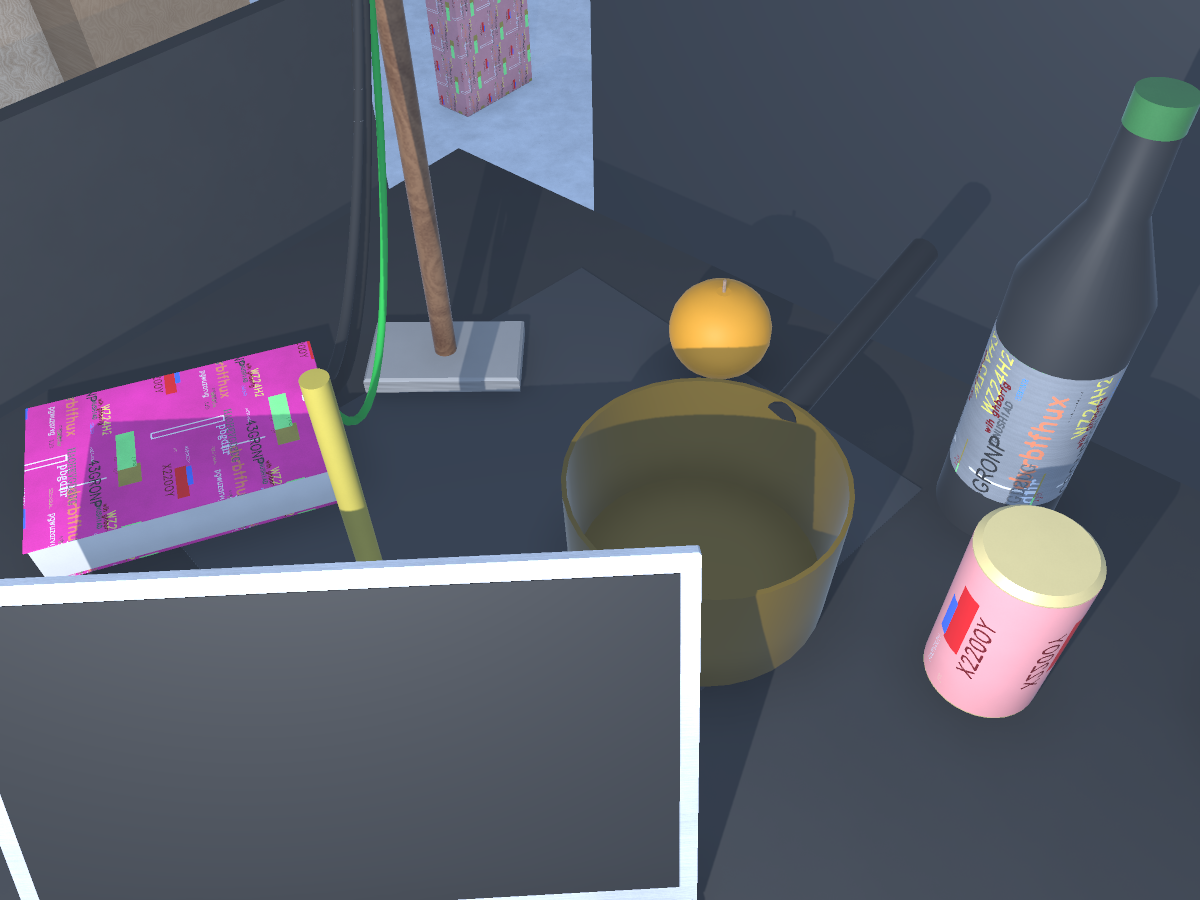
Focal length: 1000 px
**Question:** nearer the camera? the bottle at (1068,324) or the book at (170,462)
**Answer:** bottle

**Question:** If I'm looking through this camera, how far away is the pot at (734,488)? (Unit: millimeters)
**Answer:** 696

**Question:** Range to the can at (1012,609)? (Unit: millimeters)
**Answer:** 505

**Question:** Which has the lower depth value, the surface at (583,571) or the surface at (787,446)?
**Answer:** surface at (583,571)

